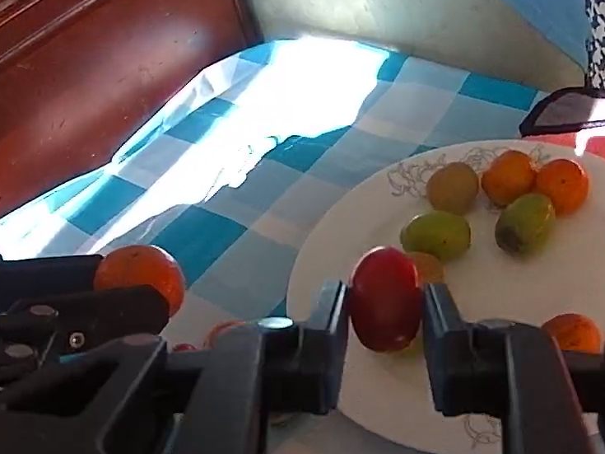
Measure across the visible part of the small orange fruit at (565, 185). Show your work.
Physical span ≈ 2.9 cm
Edge pixels: (546, 164), (582, 204)
Span in the image = √((582 - 546)² + (204 - 164)²) = 54 px
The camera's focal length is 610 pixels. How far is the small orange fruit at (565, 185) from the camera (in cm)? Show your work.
Depth = focal length · physical span / span in the image = 610 · 2.9 / 54 = 32.8 cm
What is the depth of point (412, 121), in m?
0.433
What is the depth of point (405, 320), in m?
0.135
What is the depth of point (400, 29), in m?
0.489
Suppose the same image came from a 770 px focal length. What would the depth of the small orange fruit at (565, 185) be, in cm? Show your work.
Depth = focal length · physical span / span in the image = 770 · 2.9 / 54 = 41.4 cm
